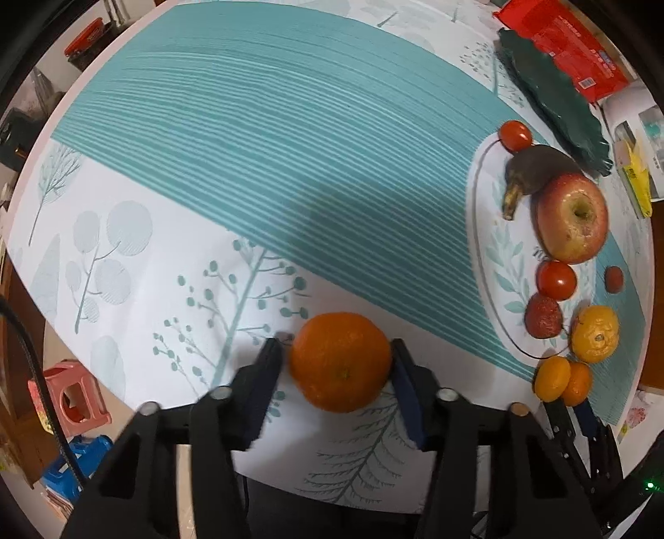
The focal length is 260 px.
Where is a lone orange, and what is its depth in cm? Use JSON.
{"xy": [340, 365], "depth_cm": 9.8}
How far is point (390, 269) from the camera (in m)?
0.14
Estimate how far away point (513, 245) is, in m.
0.15
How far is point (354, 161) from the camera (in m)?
0.14
